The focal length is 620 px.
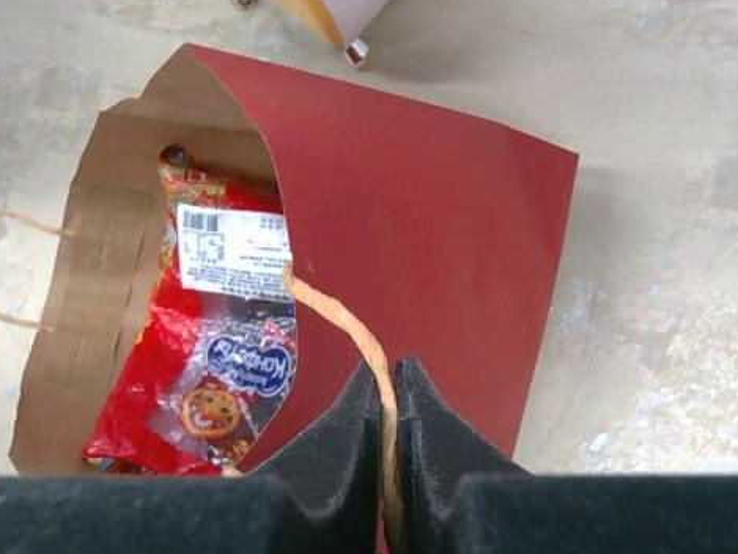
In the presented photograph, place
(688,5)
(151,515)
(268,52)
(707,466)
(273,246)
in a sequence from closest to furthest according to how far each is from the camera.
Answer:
(151,515) < (273,246) < (707,466) < (688,5) < (268,52)

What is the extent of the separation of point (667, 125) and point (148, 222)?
1.248 ft

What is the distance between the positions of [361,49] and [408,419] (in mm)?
447

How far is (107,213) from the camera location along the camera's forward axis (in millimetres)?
423

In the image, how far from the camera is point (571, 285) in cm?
45.7

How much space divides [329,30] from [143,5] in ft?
0.89

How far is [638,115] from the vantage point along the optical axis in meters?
0.46

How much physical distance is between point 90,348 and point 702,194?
45.2cm

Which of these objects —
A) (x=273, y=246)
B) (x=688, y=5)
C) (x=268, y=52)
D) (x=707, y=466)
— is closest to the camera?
(x=273, y=246)

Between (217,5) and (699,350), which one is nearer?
(699,350)

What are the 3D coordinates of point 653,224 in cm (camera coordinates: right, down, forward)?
(20.9, -3.9, 44.6)

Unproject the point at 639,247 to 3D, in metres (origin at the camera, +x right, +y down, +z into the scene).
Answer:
(0.199, -0.021, 0.447)

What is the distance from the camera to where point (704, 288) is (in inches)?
17.02

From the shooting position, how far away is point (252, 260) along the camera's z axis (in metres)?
0.39

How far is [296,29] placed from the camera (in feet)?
1.76

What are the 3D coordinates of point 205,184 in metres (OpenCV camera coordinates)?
(-0.101, -0.056, 0.387)

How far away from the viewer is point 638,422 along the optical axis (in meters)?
0.43

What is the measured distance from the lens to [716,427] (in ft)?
1.38

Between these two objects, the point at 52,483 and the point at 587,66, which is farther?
the point at 587,66

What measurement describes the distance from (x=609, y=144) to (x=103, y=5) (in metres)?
0.47

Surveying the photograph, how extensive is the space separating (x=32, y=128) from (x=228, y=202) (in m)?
0.33

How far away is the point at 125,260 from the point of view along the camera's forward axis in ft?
1.45
